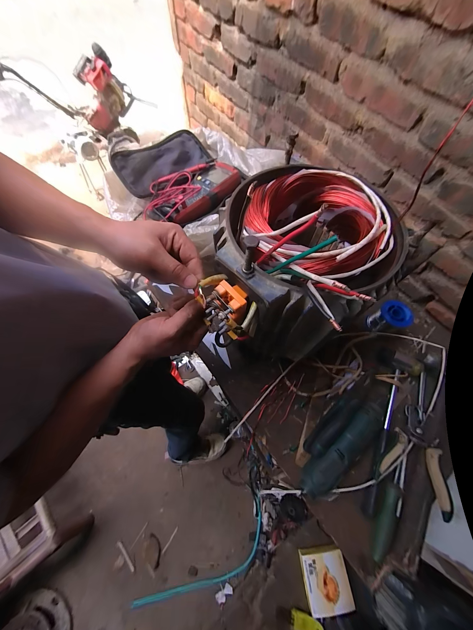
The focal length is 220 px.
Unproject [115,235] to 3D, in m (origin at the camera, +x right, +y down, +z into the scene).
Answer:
(-0.136, -0.089, 0.249)

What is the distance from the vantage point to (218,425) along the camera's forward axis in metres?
1.159

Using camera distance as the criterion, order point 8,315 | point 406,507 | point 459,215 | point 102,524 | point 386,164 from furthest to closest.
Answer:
point 102,524, point 386,164, point 459,215, point 406,507, point 8,315

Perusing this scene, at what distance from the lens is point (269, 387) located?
439mm

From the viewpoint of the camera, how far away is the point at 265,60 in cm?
73.9

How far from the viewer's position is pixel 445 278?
2.004ft

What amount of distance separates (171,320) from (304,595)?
1.283 metres

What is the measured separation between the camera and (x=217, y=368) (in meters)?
0.461

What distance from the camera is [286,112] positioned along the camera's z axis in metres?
0.756

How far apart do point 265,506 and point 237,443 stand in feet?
0.922

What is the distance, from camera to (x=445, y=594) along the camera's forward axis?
0.709m

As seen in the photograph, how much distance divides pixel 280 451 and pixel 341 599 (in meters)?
0.960

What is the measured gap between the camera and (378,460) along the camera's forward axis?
355 mm

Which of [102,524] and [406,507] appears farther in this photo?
[102,524]

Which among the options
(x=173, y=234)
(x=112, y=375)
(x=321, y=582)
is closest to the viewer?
(x=173, y=234)

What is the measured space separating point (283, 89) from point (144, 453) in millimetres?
1656

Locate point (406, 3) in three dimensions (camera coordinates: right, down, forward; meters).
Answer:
(0.327, -0.601, 0.426)

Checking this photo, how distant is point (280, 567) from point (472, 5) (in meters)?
1.699

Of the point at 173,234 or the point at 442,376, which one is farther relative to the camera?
the point at 442,376

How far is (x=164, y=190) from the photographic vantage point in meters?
0.509

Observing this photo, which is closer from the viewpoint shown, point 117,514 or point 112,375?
point 112,375

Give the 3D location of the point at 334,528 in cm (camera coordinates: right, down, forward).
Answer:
(15.4, 33.5, 34.7)

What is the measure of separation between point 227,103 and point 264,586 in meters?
2.048
